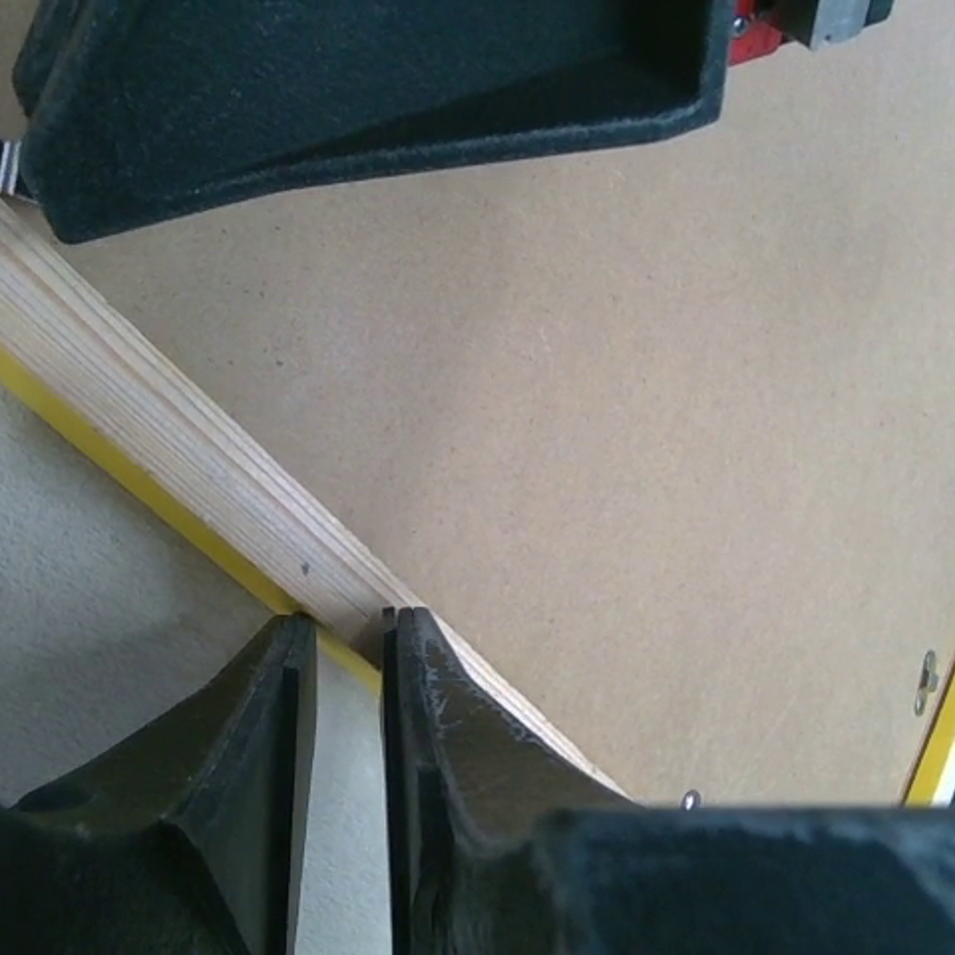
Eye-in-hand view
Project the fingertip-to-hardboard backing near 649,379 vector onto the approach axis: how long is it? Answer in a sentence.

The hardboard backing near 649,379 is 7.4 cm ahead.

Estimate the left/right move needed to align the gripper with the hardboard backing near 649,379. Answer in a sentence.

It's 6.8 cm to the right.

